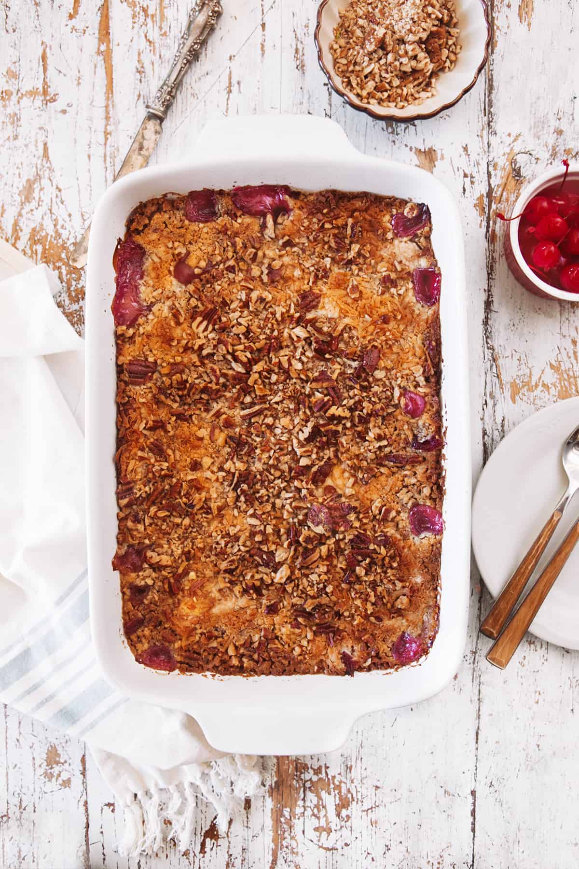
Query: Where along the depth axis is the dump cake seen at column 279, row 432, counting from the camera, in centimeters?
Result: 53.4
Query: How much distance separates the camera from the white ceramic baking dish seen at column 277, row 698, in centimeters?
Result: 53.7
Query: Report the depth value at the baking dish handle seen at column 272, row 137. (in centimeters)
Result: 52.4
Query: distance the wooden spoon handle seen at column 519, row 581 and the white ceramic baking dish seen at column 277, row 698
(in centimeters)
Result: 17.5
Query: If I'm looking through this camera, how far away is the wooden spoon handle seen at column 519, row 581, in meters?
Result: 0.567
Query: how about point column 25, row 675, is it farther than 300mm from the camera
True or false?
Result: true
